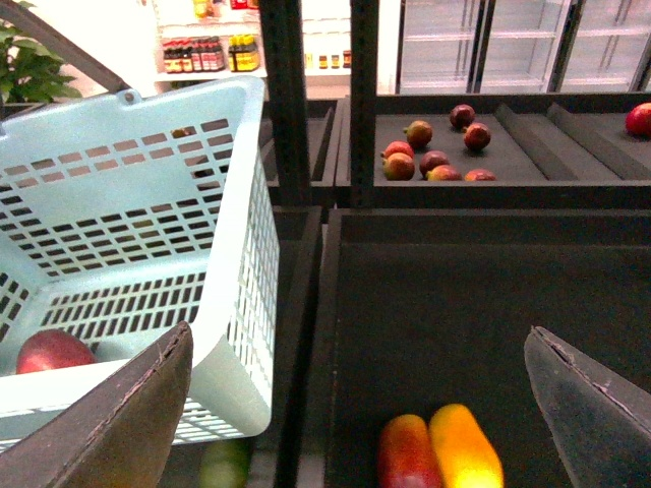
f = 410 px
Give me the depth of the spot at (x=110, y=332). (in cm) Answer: 43.7 cm
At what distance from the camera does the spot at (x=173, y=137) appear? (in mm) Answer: 404 mm
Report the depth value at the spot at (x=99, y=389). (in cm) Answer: 7.4 cm
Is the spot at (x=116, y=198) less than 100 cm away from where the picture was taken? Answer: Yep
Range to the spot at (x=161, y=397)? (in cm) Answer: 8.2 cm
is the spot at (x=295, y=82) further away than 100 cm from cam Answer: Nope
